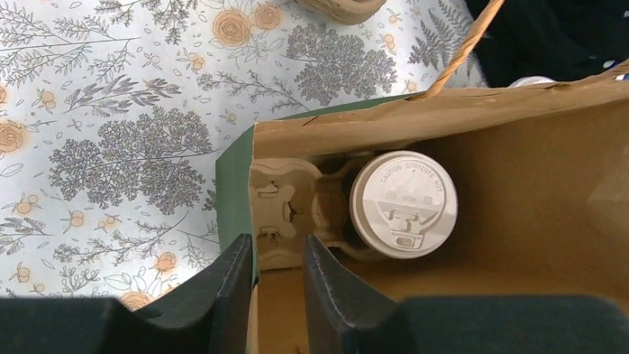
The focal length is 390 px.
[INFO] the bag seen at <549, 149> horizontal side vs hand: right
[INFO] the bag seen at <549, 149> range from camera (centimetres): 26
